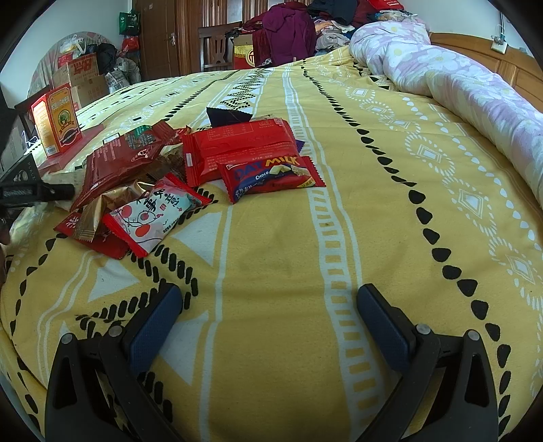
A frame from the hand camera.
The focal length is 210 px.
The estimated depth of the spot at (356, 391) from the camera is 6.3 centimeters.
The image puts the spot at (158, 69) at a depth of 170.6 centimeters.
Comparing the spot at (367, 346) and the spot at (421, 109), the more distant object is the spot at (421, 109).
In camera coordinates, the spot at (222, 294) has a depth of 9.7 centimeters.
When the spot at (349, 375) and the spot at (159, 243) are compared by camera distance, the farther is the spot at (159, 243).
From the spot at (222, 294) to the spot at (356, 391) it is 7.9 centimeters.
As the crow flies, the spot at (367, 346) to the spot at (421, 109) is 47.0 centimeters.
